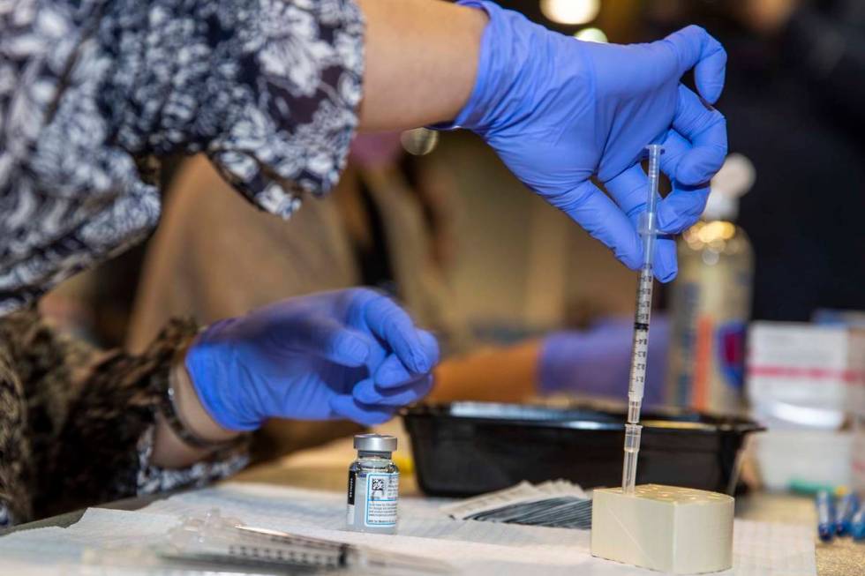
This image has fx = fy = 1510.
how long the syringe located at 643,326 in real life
6.5 in
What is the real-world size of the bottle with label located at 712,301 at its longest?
6.9 in
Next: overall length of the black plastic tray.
7.2 in
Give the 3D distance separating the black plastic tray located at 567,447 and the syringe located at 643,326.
4.3 in
